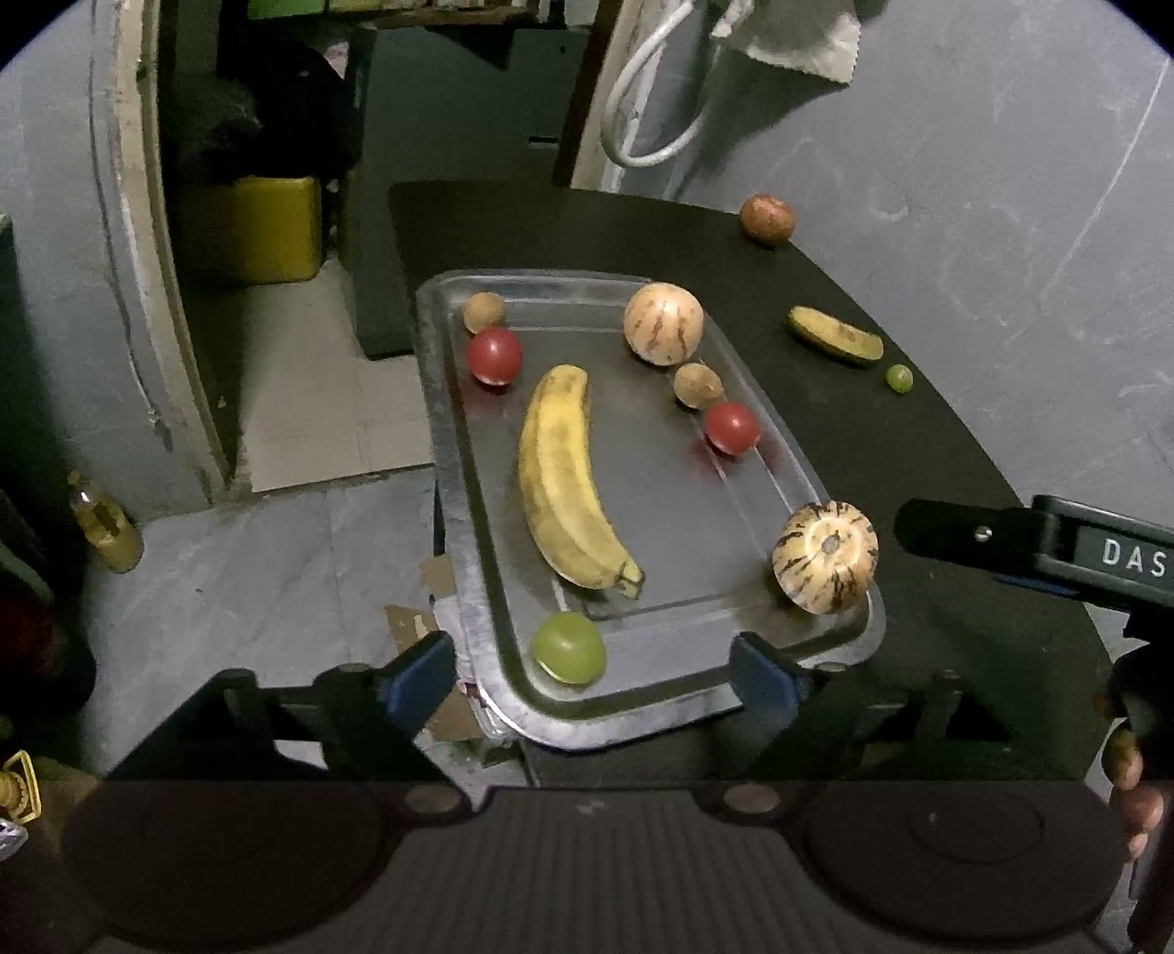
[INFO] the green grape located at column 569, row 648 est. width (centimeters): 3
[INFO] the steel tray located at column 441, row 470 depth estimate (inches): 9
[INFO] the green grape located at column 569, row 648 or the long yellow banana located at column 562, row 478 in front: green grape
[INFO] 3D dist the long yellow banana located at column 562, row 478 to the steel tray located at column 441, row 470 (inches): 2
